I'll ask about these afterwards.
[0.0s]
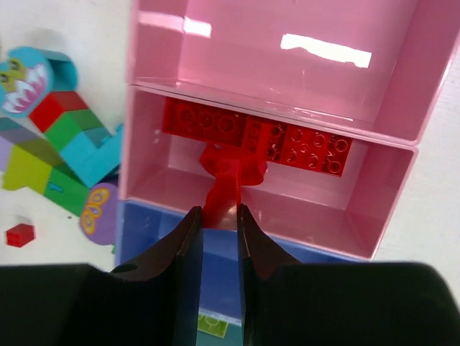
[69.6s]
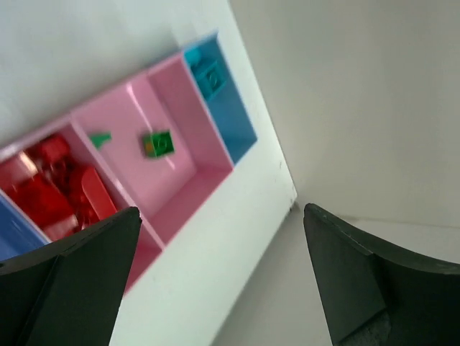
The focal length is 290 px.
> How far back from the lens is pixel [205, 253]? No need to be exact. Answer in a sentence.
That's 0.46 m.
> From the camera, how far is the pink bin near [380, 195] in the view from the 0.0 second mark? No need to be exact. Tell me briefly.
0.18 m from the camera.
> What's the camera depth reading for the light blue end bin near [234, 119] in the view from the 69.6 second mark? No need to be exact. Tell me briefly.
Roughly 0.44 m from the viewpoint.
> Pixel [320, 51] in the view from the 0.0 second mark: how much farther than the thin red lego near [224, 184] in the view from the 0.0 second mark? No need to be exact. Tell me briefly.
0.07 m behind.
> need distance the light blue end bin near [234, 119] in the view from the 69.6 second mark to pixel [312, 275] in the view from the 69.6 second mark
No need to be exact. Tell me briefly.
Roughly 0.36 m in a straight line.
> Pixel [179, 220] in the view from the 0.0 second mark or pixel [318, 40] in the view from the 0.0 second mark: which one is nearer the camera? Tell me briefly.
Closer: pixel [318, 40] in the view from the 0.0 second mark
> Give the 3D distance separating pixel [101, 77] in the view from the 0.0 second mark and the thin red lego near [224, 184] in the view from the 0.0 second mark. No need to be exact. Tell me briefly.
Approximately 0.17 m.
